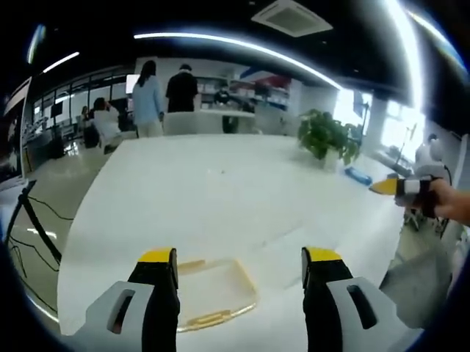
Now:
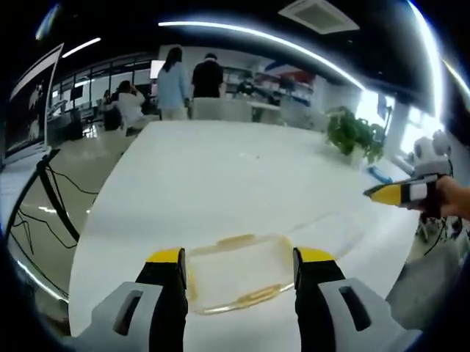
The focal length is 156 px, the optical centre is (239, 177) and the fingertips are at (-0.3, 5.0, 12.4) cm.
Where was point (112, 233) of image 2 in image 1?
[91, 257]
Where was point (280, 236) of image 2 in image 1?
[234, 260]
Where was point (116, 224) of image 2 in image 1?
[93, 248]
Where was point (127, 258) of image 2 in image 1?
[108, 278]
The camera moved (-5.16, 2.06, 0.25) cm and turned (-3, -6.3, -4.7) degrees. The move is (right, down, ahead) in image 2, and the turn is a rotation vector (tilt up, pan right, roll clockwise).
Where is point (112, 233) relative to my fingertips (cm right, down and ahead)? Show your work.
Same point in image 1: (91, 257)
Lens distortion: too large to triangulate
Depth ≈ 20.7 cm
Right of the camera ≈ -23.8 cm
Down from the camera ≈ 10.5 cm
Offset = (right, down, depth) − fingertips = (-23.8, 10.5, 20.7) − (-0.3, 5.0, 12.4) = (-23.5, 5.5, 8.3) cm
Between the fingers? no
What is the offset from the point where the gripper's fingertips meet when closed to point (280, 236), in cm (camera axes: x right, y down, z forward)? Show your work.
Same point in image 1: (234, 260)
Lens distortion: too large to triangulate
Depth ≈ 27.2 cm
Right of the camera ≈ 7.7 cm
Down from the camera ≈ 11.1 cm
Offset = (right, down, depth) − fingertips = (7.7, 11.1, 27.2) − (-0.3, 5.0, 12.4) = (8.0, 6.1, 14.8) cm
Between the fingers? no
